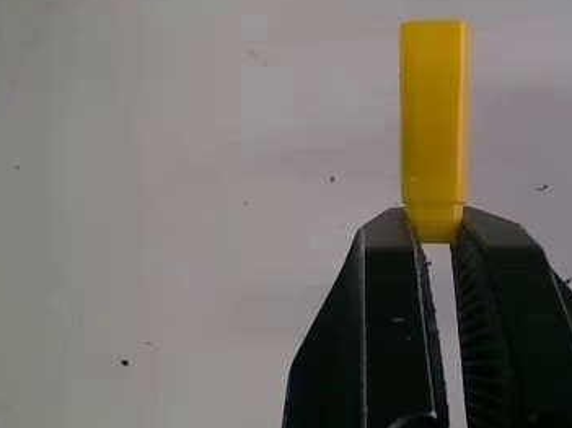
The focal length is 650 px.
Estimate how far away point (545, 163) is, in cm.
19.4
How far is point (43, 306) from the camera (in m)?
0.16
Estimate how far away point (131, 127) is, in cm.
18.4
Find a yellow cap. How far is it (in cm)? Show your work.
Location: (434, 46)
Edges: (434, 21), (434, 241)
Size in pixels = 241 - 21 = 220 px
True size ≈ 3.3 cm
Distance from the camera = focal length * true size / size in pixels = 650 * 3.3 / 220 = 9.8 cm
